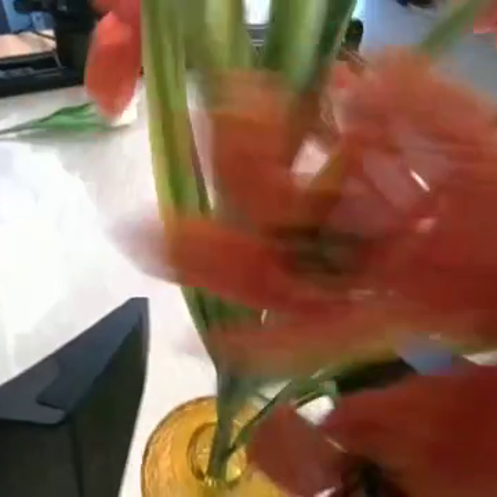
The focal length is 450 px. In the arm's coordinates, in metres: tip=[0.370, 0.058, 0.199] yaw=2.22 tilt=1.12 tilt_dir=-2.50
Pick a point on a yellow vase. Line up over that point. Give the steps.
Yellow vase: at (178, 443)
Where the gripper would land: below the image
Offset right in the image ≈ -0.022 m
Offset up in the image ≈ 0.014 m
Image right, in the arm's axes = (cos(yaw), sin(yaw)) = (cos(2.22), sin(2.22)) = (-0.605, 0.797)
Image up, in the arm's axes = (-sin(yaw), cos(yaw)) = (-0.797, -0.605)
Move = offset right × image right + offset up × image up = -0.022 × (-0.605, 0.797) + 0.014 × (-0.797, -0.605) = (0.002, -0.026) m
Goal = tip + move = (0.370, 0.058) + (0.002, -0.026) = (0.372, 0.032) m
Distance to move = √(0.002² + (-0.026)²) = 0.026 m
Already lined up (within 0.02 m)? 0.026 ≥ 0.02, so no
